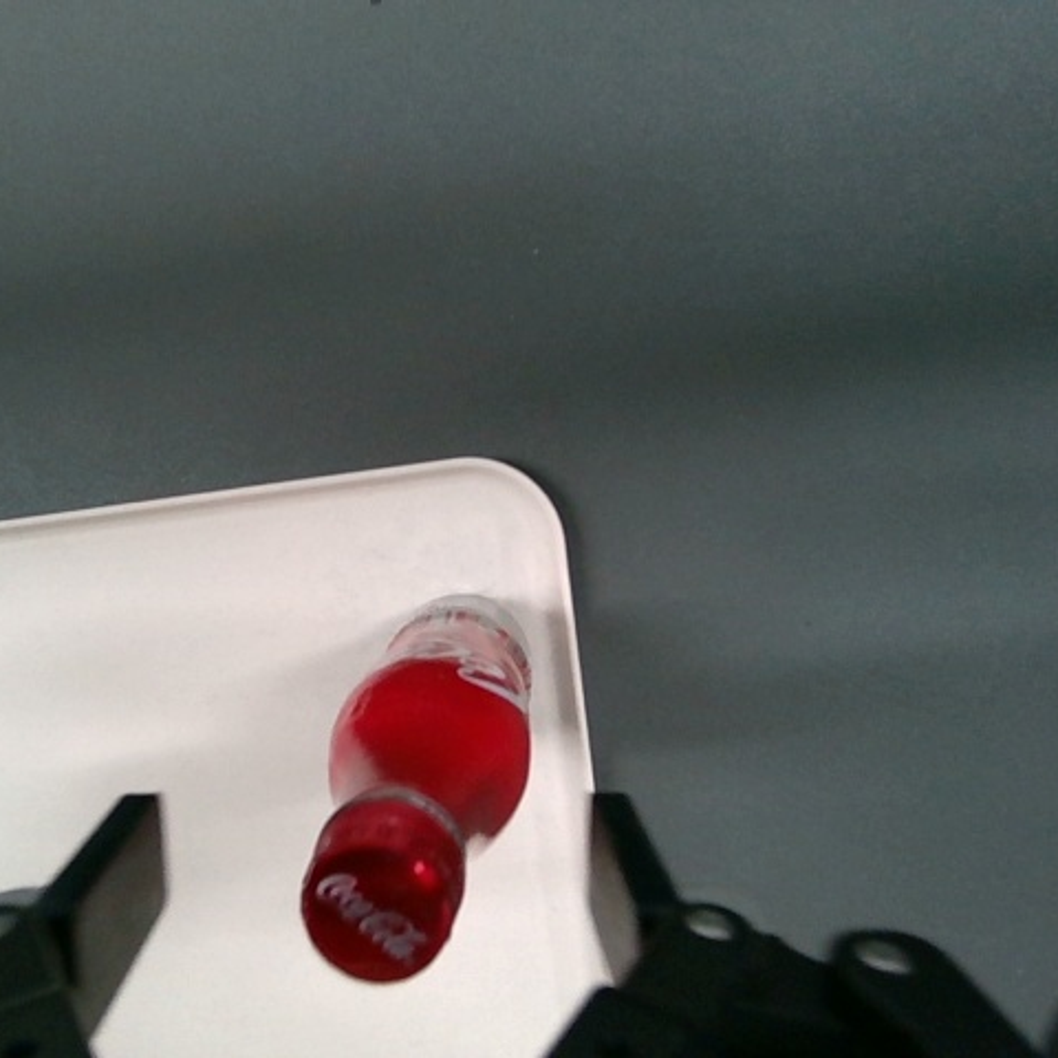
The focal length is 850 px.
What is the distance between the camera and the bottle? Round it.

21 centimeters

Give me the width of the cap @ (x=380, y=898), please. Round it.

3 centimeters

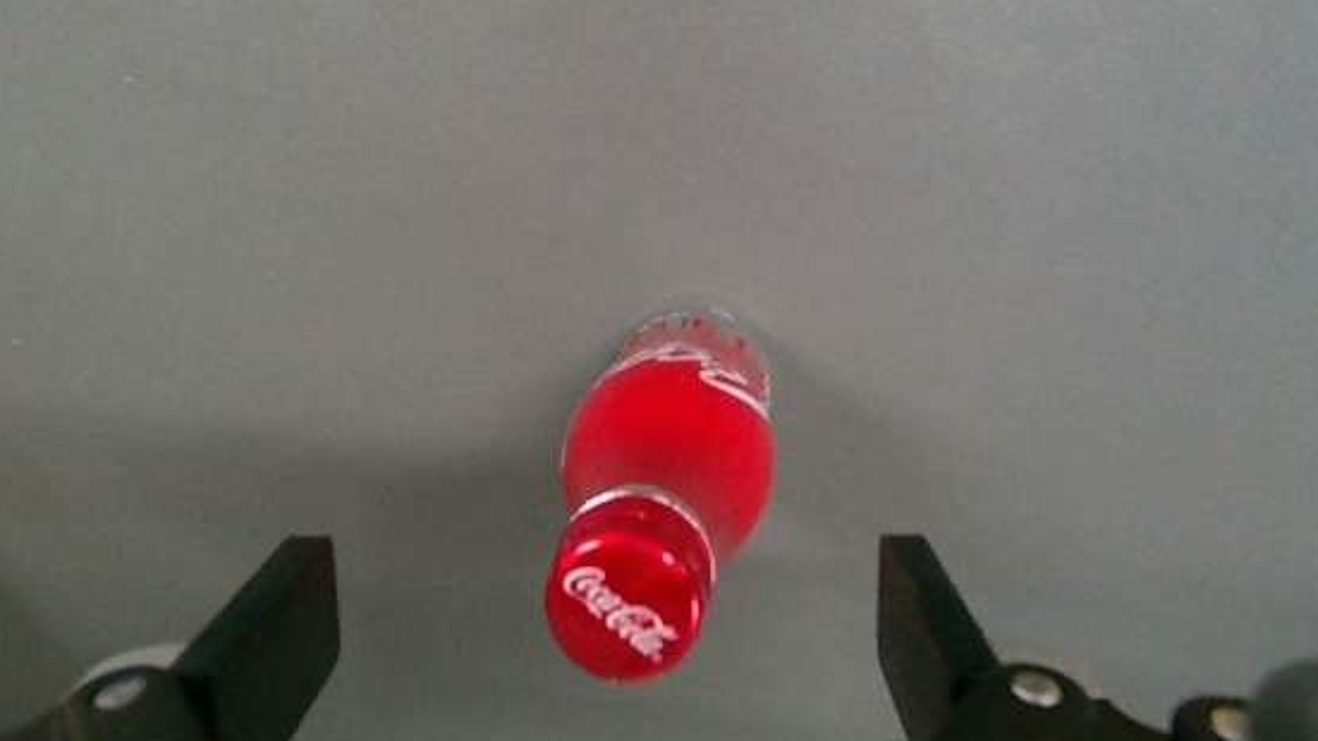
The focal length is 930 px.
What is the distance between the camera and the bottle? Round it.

18 centimeters

